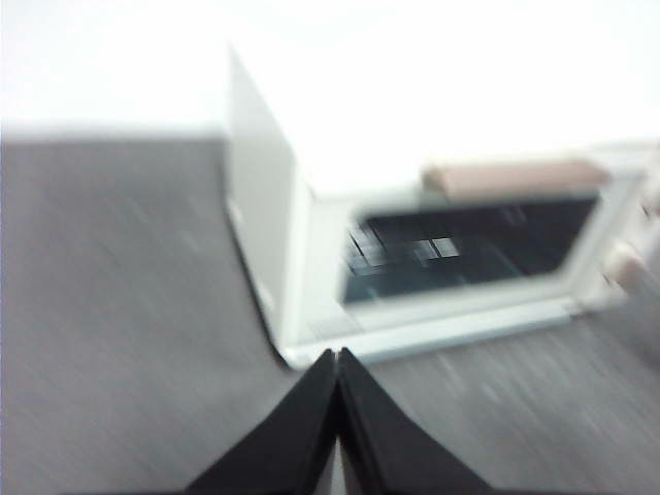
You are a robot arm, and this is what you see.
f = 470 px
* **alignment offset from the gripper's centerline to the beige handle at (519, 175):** 11.4 cm to the right; 1.0 cm up
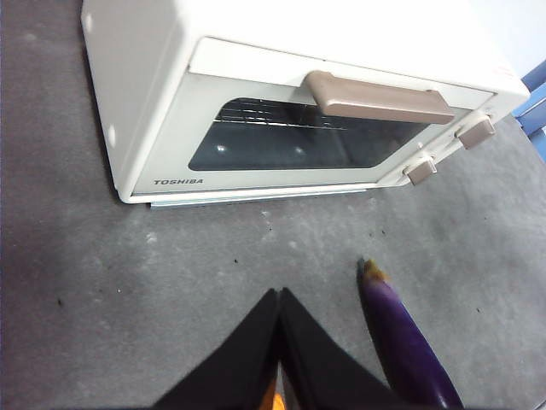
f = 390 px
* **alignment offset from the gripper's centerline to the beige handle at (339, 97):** 3.5 cm to the right; 5.0 cm up
